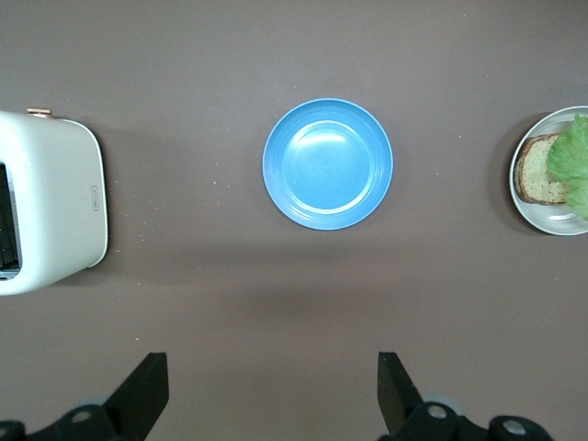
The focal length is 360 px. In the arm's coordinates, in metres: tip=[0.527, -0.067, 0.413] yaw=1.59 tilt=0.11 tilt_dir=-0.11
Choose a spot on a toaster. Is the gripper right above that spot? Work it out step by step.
Toaster: pixel (53, 225)
Where the gripper would land: (293, 214)
Error right in the picture ≈ -0.299 m
Error up in the picture ≈ 0.013 m (as if seen from straight overhead; perspective puts the point's pixel below the landing spot)
Picture right, in the arm's axes = (cos(yaw), sin(yaw)) = (cos(1.59), sin(1.59)) = (-0.019, 1.000)
Picture up, in the arm's axes = (-sin(yaw), cos(yaw)) = (-1.000, -0.019)
Move = error right × picture right + error up × picture up = -0.299 × (-0.019, 1.000) + 0.013 × (-1.000, -0.019) = (-0.007, -0.299) m
New position = tip + move = (0.527, -0.067) + (-0.007, -0.299) = (0.520, -0.366) m
Length of the move = √((-0.007)² + (-0.299)²) = 0.299 m
Lined up (within 0.02 m)? 0.299 ≥ 0.02, so no
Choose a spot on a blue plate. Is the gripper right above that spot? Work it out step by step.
Blue plate: pixel (327, 153)
Where the gripper would land: (293, 214)
Error right in the picture ≈ 0.055 m
Error up in the picture ≈ 0.093 m
Picture right, in the arm's axes = (cos(yaw), sin(yaw)) = (cos(1.59), sin(1.59)) = (-0.019, 1.000)
Picture up, in the arm's axes = (-sin(yaw), cos(yaw)) = (-1.000, -0.019)
Move = error right × picture right + error up × picture up = 0.055 × (-0.019, 1.000) + 0.093 × (-1.000, -0.019) = (-0.094, 0.053) m
New position = tip + move = (0.527, -0.067) + (-0.094, 0.053) = (0.433, -0.014) m
Length of the move = √((-0.094)² + 0.053²) = 0.108 m
Lined up (within 0.02 m)? 0.108 ≥ 0.02, so no
